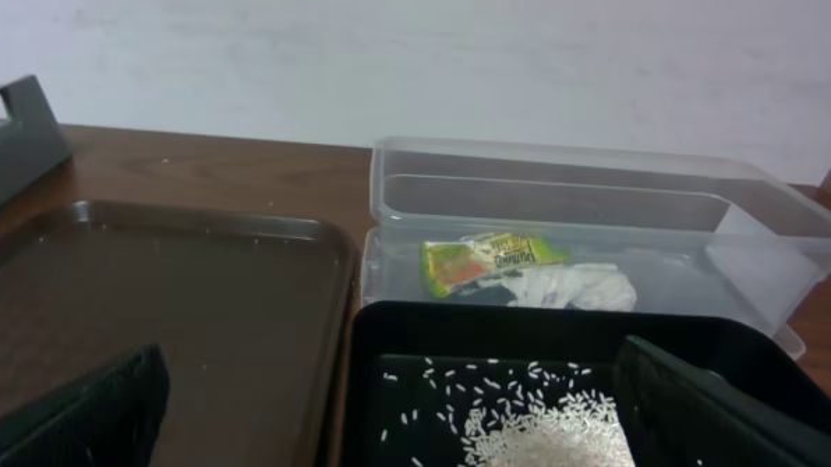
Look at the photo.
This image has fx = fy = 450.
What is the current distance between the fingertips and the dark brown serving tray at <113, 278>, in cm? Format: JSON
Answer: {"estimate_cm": 34.4}
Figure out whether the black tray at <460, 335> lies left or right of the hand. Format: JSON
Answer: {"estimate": "right"}
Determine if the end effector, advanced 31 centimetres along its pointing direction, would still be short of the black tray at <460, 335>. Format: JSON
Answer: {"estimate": false}
